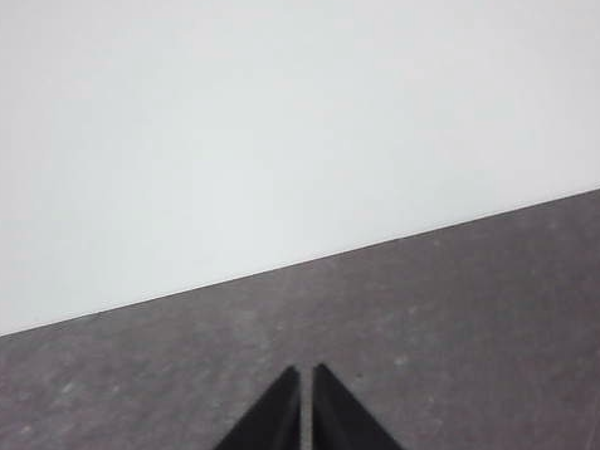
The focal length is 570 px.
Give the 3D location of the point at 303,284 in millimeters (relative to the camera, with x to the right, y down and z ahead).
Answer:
(5, 80, 752)

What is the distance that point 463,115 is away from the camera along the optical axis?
0.719m

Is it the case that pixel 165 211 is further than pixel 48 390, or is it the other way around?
pixel 165 211

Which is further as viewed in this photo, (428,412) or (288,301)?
(288,301)

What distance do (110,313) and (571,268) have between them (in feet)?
2.120

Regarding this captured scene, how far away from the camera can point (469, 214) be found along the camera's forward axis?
0.766 m

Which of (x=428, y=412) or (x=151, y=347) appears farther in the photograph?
(x=151, y=347)

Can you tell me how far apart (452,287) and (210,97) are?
0.386 m

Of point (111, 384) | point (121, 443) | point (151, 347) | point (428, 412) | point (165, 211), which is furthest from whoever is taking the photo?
point (165, 211)

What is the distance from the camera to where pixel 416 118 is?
726 millimetres

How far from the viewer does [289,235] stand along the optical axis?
0.804m

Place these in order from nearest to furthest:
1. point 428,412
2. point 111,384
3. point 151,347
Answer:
point 428,412, point 111,384, point 151,347

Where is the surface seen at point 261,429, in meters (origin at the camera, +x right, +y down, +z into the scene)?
(-0.006, 0.033, 0.091)

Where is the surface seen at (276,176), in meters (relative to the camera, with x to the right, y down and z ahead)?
(-0.032, -0.066, 0.773)

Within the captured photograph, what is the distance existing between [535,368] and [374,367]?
0.143m

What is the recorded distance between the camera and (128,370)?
0.681 metres

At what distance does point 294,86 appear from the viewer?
72.7 centimetres

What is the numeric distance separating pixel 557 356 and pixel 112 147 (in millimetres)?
604

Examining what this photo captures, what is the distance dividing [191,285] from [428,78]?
0.445 metres

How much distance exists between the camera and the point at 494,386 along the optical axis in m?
0.459

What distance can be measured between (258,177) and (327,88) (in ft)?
0.496

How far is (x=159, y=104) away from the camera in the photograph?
0.753 meters

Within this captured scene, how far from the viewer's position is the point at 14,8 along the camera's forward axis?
725mm
